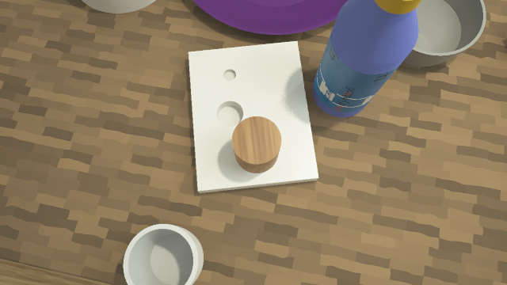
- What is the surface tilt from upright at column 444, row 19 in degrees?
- around 90°
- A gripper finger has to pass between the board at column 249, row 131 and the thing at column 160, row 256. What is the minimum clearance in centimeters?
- around 3.5 cm
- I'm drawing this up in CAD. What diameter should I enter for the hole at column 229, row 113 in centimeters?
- around 2.6 cm
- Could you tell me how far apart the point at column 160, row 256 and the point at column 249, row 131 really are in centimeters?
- around 13.8 cm
